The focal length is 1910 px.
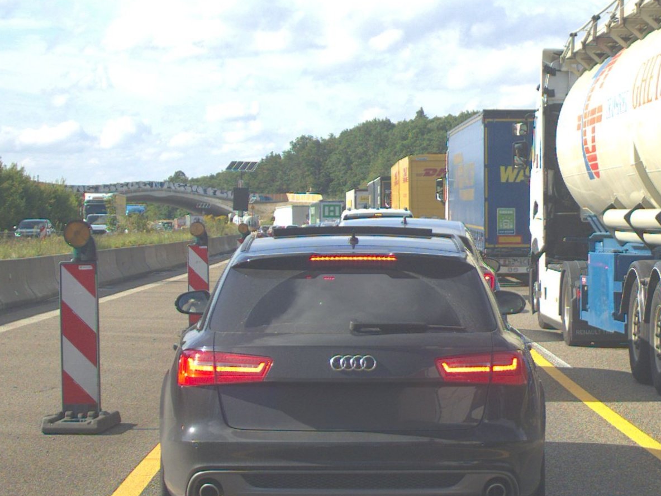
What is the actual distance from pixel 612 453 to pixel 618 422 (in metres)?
1.99

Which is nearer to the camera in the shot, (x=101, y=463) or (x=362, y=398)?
(x=362, y=398)

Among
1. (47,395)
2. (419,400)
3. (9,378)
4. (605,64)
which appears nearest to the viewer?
(419,400)

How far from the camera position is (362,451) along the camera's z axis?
8.37m

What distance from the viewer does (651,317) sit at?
1820cm

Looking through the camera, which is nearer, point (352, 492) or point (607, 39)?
point (352, 492)

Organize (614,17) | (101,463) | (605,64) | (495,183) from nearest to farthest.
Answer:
1. (101,463)
2. (614,17)
3. (605,64)
4. (495,183)

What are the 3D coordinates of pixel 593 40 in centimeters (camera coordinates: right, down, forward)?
(318, -249, 2308)

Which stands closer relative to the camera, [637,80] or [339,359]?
[339,359]

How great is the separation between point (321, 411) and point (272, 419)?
22cm

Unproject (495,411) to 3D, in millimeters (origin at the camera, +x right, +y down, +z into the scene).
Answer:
(732, 721, 8497)

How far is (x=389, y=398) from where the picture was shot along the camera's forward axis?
8.50m

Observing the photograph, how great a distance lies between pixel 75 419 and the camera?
13.8 metres

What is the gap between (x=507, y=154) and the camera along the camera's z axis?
138 ft

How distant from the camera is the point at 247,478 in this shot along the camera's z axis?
8.46m

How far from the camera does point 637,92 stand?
1893 cm

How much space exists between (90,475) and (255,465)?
3.26 meters

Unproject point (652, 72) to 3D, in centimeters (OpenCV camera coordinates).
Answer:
(302, -164, 1792)

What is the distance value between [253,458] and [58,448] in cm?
481

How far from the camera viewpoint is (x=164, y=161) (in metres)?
14.0

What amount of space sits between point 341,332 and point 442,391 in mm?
518

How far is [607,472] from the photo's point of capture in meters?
11.8

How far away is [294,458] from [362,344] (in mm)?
581
